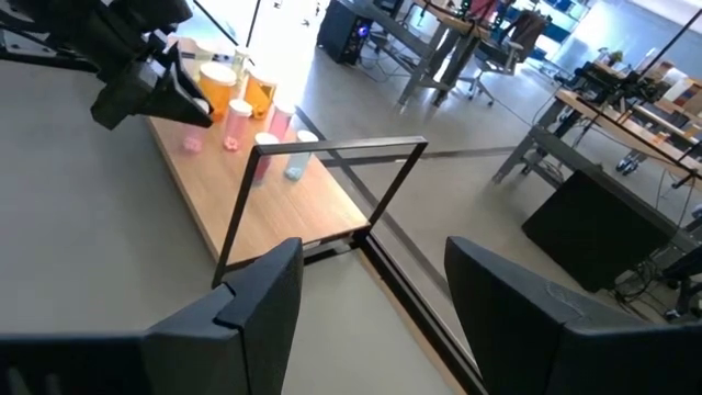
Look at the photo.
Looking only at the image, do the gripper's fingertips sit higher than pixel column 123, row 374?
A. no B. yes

B.

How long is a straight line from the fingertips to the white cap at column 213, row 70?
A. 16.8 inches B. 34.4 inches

A.

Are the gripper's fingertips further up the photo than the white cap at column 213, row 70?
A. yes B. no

B.

